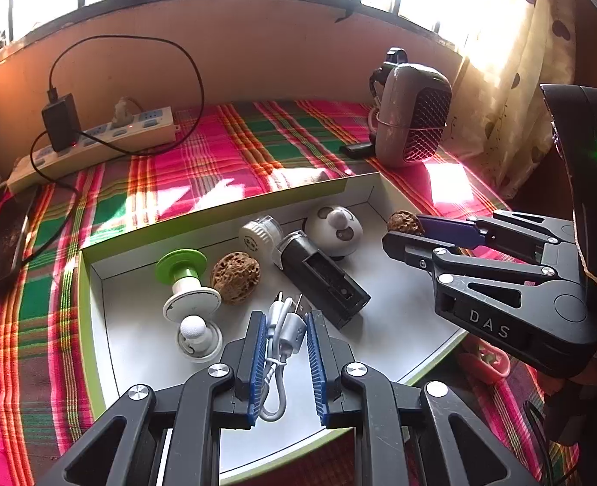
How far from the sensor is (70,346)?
11.4 cm

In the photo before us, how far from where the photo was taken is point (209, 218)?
0.546ft

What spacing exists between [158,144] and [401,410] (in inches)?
13.39

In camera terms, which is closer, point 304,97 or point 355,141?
point 355,141

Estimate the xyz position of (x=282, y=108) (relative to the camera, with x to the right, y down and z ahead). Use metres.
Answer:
(-0.025, -0.223, 0.399)

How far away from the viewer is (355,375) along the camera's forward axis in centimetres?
7.5

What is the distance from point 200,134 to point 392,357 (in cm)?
32.2

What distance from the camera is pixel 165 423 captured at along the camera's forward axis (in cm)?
6.0

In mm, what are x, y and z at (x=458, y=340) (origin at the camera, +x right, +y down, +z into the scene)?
(96, 56, 129)

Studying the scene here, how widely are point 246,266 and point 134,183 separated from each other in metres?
0.171

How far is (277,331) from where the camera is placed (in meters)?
0.112

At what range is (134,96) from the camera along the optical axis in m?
0.308

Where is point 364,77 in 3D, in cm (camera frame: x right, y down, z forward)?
(13.7, -33.5, 45.0)

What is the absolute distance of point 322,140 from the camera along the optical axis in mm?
334

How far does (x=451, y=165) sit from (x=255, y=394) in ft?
1.418

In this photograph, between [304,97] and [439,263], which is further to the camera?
[304,97]

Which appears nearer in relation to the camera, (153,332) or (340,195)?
(153,332)

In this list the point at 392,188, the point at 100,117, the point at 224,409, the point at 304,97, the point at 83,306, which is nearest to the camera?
the point at 224,409

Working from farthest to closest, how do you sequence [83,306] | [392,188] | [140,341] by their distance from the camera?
[392,188] → [140,341] → [83,306]

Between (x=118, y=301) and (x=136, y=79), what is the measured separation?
0.351 m

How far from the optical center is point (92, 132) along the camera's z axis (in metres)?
0.252

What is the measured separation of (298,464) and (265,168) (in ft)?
0.825

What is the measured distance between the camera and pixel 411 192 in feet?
0.918
